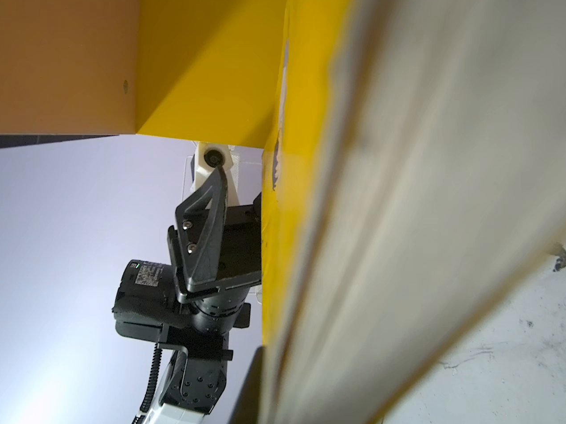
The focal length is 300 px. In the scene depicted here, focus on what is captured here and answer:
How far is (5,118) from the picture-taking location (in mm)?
119

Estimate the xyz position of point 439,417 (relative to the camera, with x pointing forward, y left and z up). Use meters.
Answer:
(0.424, -0.215, -0.262)

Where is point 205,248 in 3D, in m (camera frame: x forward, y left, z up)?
(0.221, 0.056, -0.024)

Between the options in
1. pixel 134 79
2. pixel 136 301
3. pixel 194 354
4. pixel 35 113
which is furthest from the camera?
pixel 194 354

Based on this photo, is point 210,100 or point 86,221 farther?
point 86,221

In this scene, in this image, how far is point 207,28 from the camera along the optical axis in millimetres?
263

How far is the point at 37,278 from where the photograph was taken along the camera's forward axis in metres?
0.720

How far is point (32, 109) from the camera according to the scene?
133mm

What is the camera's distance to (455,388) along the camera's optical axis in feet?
1.310

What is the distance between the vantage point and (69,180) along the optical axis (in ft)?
2.381

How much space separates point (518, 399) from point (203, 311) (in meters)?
0.332

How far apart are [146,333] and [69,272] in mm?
549

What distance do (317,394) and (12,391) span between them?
963 millimetres

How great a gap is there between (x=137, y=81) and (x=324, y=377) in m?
0.278

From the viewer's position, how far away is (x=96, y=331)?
2.436 ft

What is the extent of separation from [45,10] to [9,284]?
2.664ft

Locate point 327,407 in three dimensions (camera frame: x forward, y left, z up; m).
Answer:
(0.069, -0.010, -0.040)

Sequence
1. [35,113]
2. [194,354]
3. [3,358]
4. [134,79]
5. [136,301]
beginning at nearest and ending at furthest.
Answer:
1. [35,113]
2. [134,79]
3. [136,301]
4. [194,354]
5. [3,358]

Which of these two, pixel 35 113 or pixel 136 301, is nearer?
pixel 35 113

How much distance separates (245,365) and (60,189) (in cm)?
60.8

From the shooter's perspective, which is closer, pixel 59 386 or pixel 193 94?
pixel 193 94

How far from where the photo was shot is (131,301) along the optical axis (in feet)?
0.978

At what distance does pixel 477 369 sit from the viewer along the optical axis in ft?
1.205
